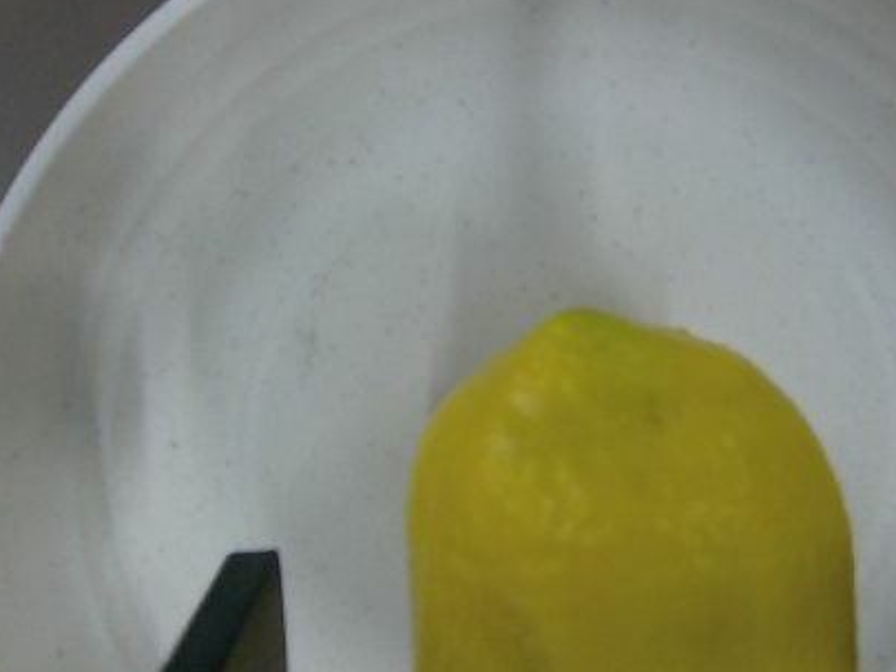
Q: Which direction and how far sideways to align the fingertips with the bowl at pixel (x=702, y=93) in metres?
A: right 0.019 m
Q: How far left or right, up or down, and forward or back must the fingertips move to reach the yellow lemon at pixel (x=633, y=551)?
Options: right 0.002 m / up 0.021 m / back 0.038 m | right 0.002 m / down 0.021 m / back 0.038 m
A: right 0.002 m / up 0.021 m / back 0.038 m
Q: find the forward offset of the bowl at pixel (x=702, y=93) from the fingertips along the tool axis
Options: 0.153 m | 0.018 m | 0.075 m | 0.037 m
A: 0.018 m
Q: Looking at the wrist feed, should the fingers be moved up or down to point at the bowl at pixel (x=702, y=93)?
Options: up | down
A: up
